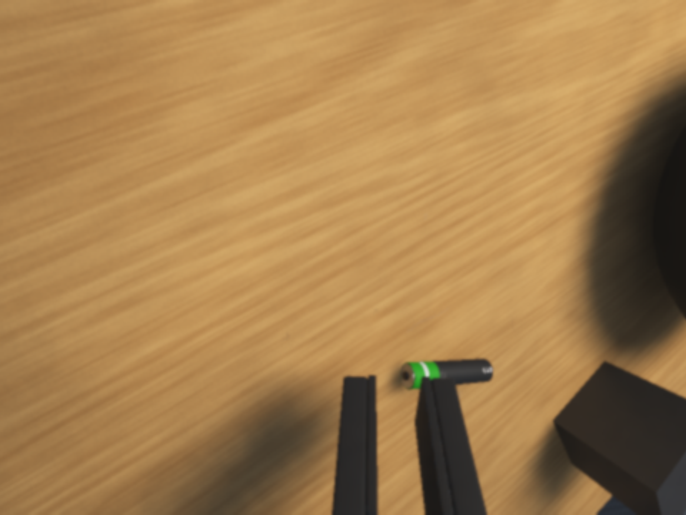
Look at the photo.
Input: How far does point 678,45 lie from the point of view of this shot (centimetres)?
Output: Approximately 16.3 cm.
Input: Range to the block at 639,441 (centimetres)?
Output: About 16.3 cm.
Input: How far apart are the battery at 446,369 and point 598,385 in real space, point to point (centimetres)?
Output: About 12.9 cm, straight-line.
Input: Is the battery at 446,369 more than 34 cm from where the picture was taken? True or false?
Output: false
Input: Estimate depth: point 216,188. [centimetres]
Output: Approximately 9.9 cm.
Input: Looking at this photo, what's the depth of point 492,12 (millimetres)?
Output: The depth is 119 mm.
